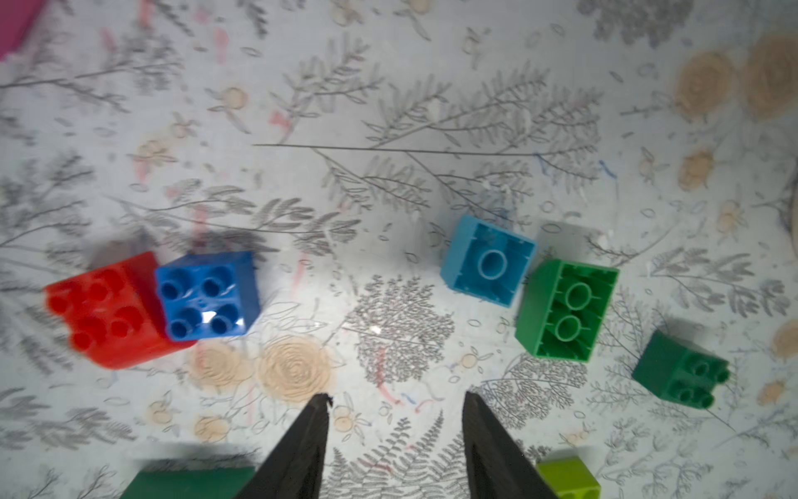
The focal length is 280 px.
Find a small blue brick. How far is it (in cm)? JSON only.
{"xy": [488, 257], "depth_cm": 13.1}
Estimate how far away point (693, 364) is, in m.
0.15
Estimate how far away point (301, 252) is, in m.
0.14
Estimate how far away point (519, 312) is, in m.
0.16
